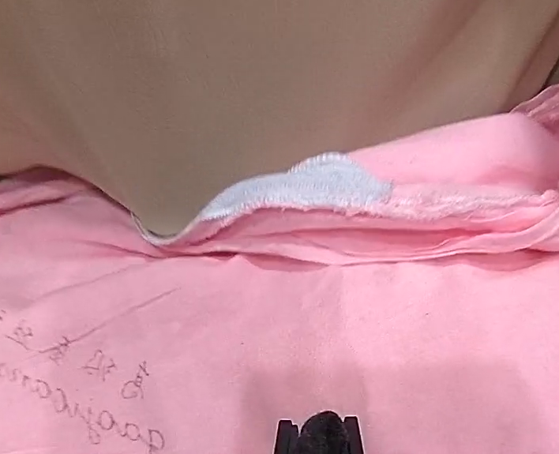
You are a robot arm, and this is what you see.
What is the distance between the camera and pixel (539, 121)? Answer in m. 0.19 m
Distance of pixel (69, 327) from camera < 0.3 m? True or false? true
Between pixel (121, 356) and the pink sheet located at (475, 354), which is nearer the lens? the pink sheet located at (475, 354)
